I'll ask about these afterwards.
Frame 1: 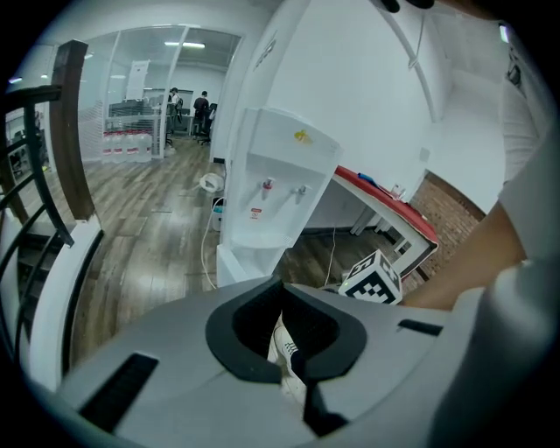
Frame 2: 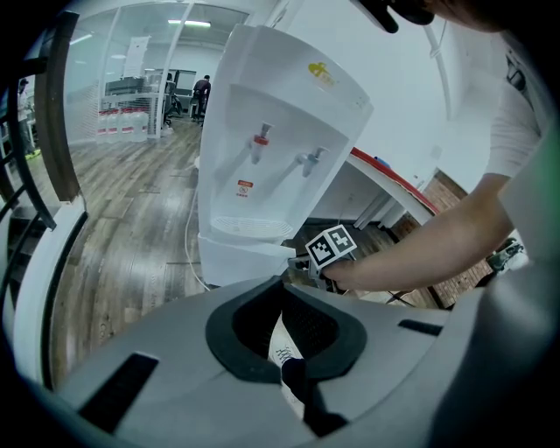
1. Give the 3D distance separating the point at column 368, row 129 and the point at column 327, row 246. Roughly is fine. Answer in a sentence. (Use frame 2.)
distance from the point at column 368, row 129 to the point at column 327, row 246 is roughly 1.0 m
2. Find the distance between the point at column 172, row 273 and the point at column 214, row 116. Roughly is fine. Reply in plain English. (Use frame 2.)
Straight-line distance, the point at column 172, row 273 to the point at column 214, row 116: 0.7 m.
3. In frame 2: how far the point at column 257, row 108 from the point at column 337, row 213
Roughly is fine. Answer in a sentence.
The direct distance between the point at column 257, row 108 and the point at column 337, row 213 works out to 1.3 m.
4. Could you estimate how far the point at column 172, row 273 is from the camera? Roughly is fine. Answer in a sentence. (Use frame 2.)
From the look of it, the point at column 172, row 273 is 0.5 m from the camera.
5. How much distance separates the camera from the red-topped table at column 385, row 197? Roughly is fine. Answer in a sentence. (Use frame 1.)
In camera coordinates, the red-topped table at column 385, row 197 has a depth of 0.5 m.
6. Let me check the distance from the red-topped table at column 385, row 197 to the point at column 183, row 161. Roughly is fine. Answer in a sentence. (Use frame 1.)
The segment joining the red-topped table at column 385, row 197 and the point at column 183, row 161 has a length of 2.8 m.
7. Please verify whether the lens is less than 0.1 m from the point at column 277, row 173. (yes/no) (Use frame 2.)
No
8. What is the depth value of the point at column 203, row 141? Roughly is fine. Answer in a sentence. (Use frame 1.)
From where the picture was taken, the point at column 203, row 141 is about 3.4 m away.
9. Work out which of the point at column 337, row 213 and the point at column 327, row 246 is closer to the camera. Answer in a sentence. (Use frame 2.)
Of the point at column 337, row 213 and the point at column 327, row 246, the shallower in depth is the point at column 327, row 246.
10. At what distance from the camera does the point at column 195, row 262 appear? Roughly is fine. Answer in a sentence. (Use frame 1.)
From the lens, the point at column 195, row 262 is about 0.8 m away.
